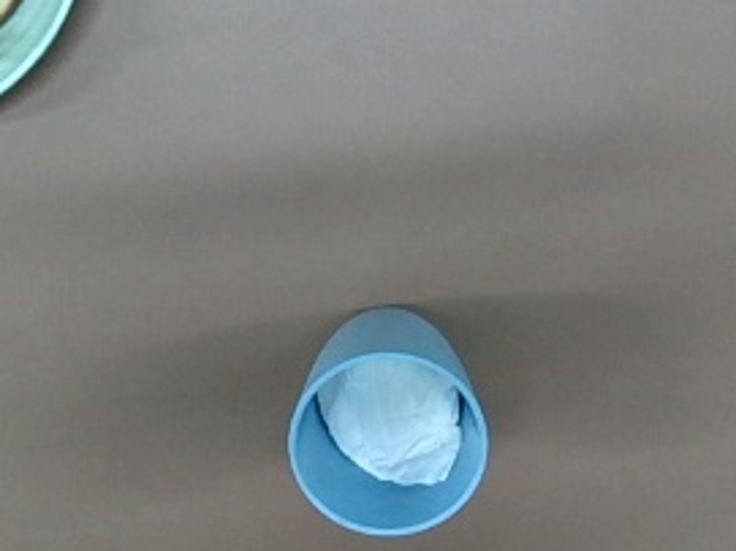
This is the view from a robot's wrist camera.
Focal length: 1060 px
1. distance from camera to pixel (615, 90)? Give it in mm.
483 millimeters
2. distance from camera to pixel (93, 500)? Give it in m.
0.540 meters
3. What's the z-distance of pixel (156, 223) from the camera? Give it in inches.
19.7 inches
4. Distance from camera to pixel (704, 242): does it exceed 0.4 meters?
yes
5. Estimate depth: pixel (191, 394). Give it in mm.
524 millimeters
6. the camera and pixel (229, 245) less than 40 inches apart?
yes
